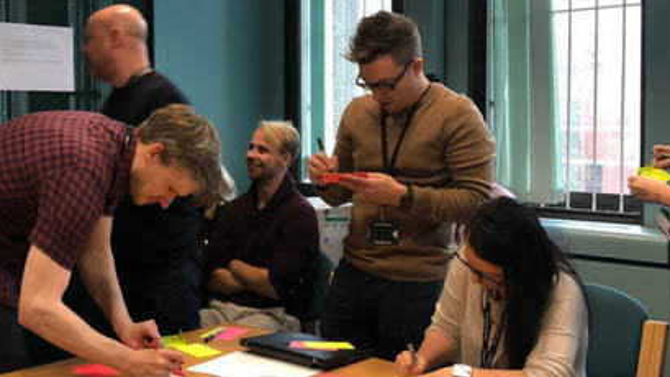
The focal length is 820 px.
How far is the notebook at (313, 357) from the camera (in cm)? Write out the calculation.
Edge pixels: (242, 338), (359, 361)
Physical size ≈ 29.9 cm
Size in pixels = √((359 - 242)² + (361 - 338)²) = 119 px
Depth = focal length × physical size / size in pixels = 820 × 29.9 / 119 = 206.0 cm
